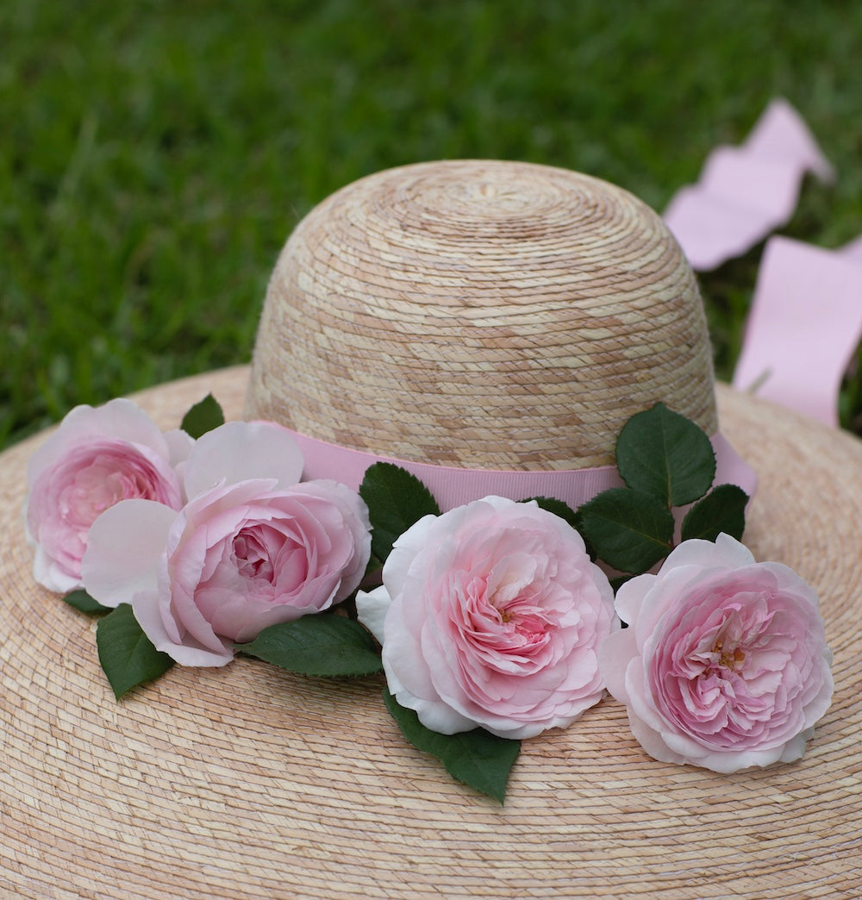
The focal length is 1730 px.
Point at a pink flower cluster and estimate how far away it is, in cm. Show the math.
Position in the image: (435, 595)
Opposite edges: (31, 492), (829, 697)
Size in the image = sqrt((829 - 31)^2 + (697 - 492)^2) = 824 px
Real size ≈ 29.4 cm
Depth = focal length * real size / size in the image = 1730 * 29.4 / 824 = 61.7 cm
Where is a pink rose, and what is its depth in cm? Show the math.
Position in the image: (231, 546)
Opposite edges: (94, 595), (361, 500)
Size in the image = sqrt((361 - 94)^2 + (595 - 500)^2) = 283 px
Real size ≈ 10.4 cm
Depth = focal length * real size / size in the image = 1730 * 10.4 / 283 = 63.6 cm
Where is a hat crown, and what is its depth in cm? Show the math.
Position in the image: (480, 319)
Opposite edges: (261, 322), (703, 319)
Size in the image = sqrt((703 - 261)^2 + (322 - 319)^2) = 442 px
Real size ≈ 17.0 cm
Depth = focal length * real size / size in the image = 1730 * 17.0 / 442 = 66.5 cm
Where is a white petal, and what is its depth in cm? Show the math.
Position in the image: (242, 456)
Opposite edges: (185, 465), (299, 449)
Size in the image = sqrt((299 - 185)^2 + (465 - 449)^2) = 115 px
Real size ≈ 4.3 cm
Depth = focal length * real size / size in the image = 1730 * 4.3 / 115 = 64.7 cm
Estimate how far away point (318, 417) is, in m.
0.678
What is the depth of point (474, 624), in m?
0.606
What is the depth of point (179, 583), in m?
0.620
